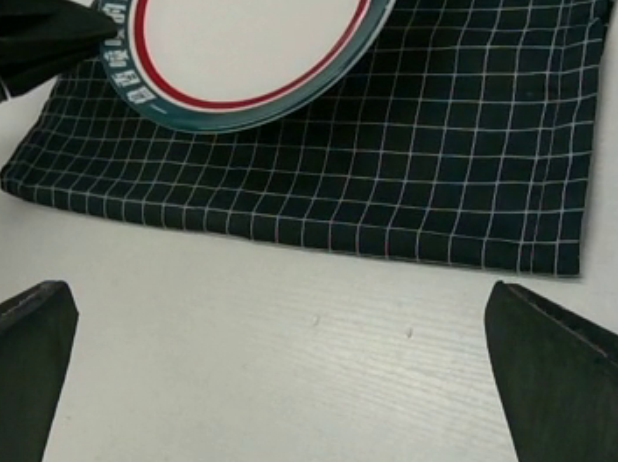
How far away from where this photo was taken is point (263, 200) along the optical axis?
1.360ft

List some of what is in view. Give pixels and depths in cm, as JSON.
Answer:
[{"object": "cloth", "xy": [492, 77], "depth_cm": 38.4}]

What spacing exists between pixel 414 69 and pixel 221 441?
0.237 meters

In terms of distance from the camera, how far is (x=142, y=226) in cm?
45.4

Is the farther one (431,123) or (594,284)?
(431,123)

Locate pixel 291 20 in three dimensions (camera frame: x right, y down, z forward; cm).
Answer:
(-1.0, -11.9, 38.4)

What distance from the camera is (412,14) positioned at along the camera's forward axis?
1.390 ft

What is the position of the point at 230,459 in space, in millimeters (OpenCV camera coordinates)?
(-42, 121, 369)

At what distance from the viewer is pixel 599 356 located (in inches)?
3.87

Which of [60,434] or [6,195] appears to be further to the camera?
[6,195]

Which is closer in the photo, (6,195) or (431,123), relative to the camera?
(431,123)

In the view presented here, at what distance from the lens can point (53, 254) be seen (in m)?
0.479

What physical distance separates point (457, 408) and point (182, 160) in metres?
0.236

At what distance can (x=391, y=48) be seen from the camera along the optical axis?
1.366 feet

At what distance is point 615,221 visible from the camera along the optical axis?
1.098 ft

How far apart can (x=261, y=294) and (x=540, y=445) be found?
28.8 cm

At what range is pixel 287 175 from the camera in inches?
16.45

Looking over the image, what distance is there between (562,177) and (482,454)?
0.456ft
